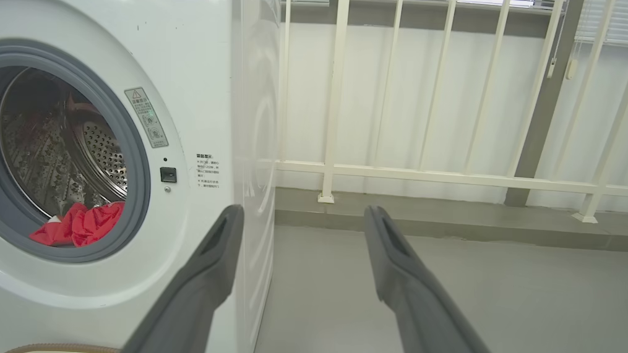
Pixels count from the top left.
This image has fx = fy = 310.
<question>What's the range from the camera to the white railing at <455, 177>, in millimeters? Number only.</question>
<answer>1453</answer>
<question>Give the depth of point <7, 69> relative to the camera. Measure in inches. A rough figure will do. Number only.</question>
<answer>17</answer>
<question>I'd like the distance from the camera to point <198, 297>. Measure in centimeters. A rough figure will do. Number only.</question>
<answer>7</answer>
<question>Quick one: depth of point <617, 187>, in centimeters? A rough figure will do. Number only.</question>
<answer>141</answer>
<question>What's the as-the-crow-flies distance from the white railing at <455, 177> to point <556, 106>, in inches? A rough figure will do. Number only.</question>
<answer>22</answer>
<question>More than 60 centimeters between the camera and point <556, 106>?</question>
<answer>yes</answer>
